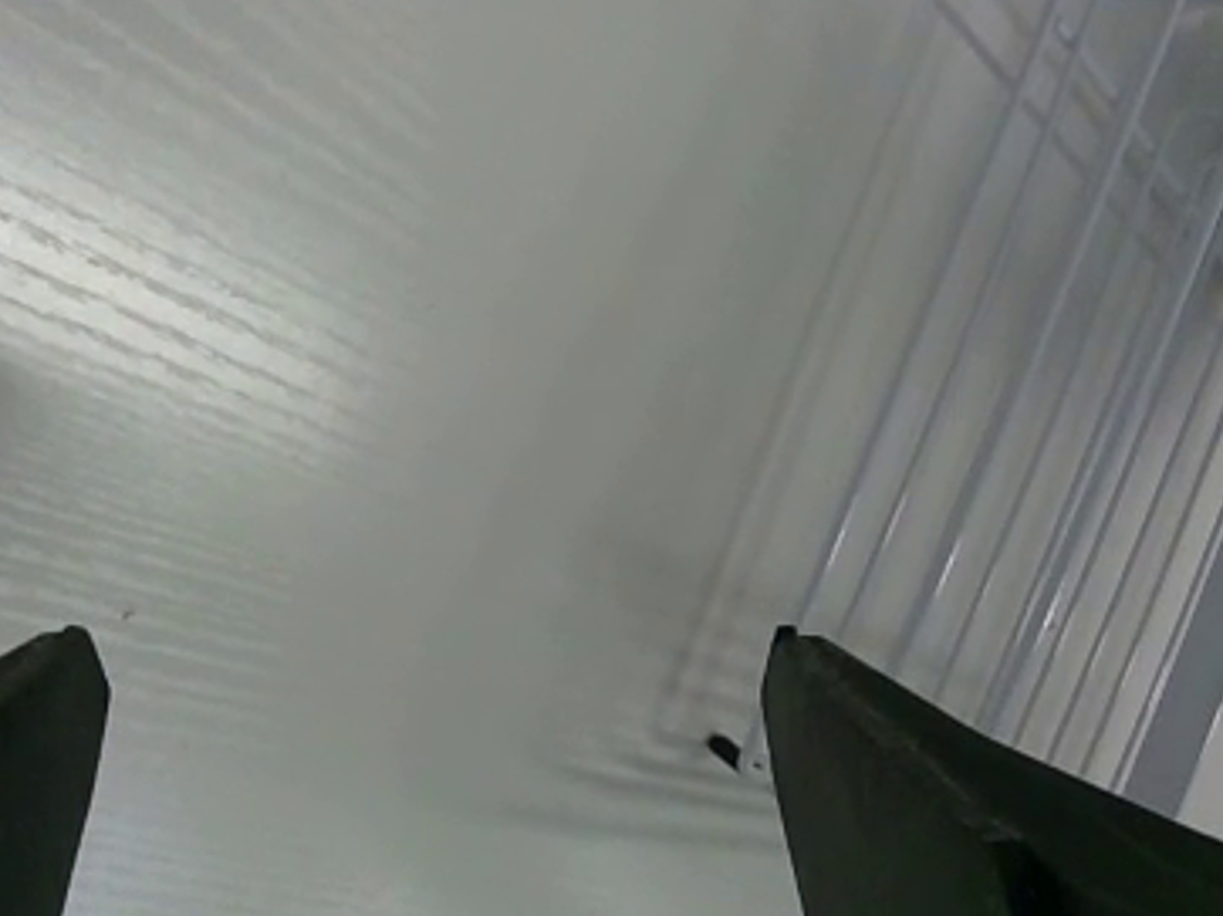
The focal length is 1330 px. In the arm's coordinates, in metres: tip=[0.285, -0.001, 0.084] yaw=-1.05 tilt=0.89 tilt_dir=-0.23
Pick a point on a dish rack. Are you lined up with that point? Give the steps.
Dish rack: at (1160, 427)
Going straight down, the gripper lands at: (109, 513)
Offset right in the picture: about 0.392 m
Offset up in the picture: about -0.044 m (measured in the arm's xy plane; from this camera angle, the point appears above the landing spot)
Picture right, in the arm's axes = (cos(yaw), sin(yaw)) = (cos(-1.05), sin(-1.05)) = (0.498, -0.867)
Picture up, in the arm's axes = (-sin(yaw), cos(yaw)) = (0.867, 0.498)
Move = offset right * picture right + offset up * picture up = 0.392 * (0.498, -0.867) + (-0.044) * (0.867, 0.498) = (0.157, -0.362) m
Target = tip + move = (0.285, -0.001) + (0.157, -0.362) = (0.442, -0.363) m
Distance to move = sqrt(0.157^2 + (-0.362)^2) = 0.395 m
Lined up (within 0.02 m)? 0.395 >= 0.02, so no
